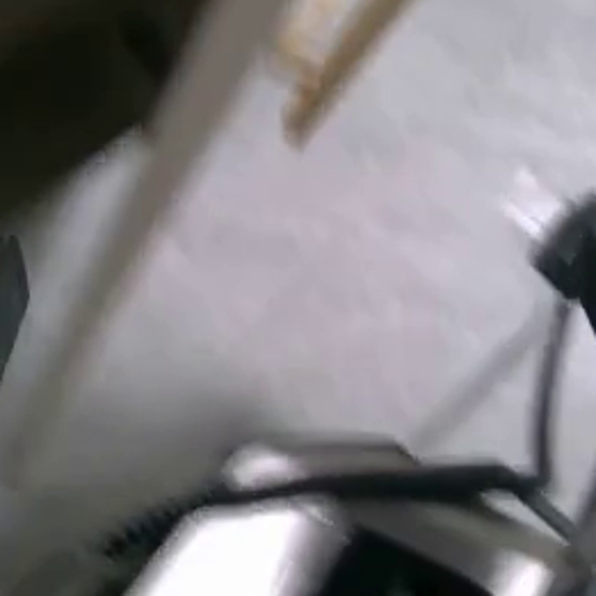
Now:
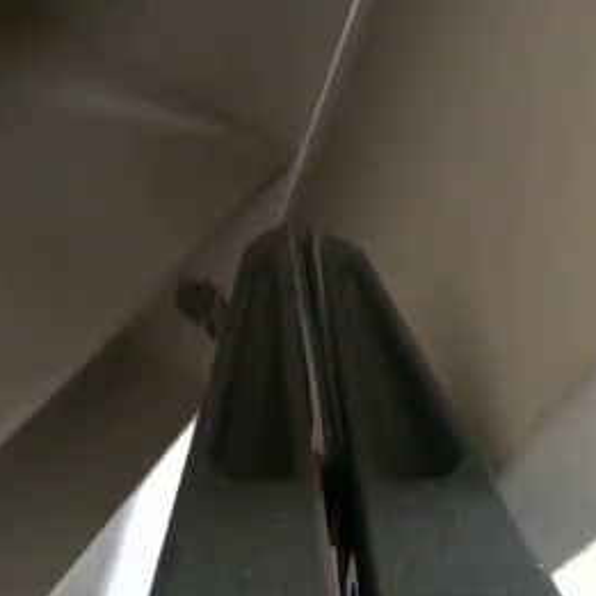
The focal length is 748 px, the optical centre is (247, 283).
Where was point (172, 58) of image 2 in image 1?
out of view
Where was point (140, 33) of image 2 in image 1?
out of view
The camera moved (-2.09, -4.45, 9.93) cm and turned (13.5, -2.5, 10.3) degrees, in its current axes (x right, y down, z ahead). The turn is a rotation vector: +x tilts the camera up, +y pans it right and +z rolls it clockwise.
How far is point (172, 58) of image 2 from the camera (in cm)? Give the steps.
Same point in image 1: out of view, so can't triangulate
Depth by eye ≈ 46.6 cm
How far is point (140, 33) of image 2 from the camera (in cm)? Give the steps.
Same point in image 1: out of view, so can't triangulate
Depth by eye ≈ 46.7 cm
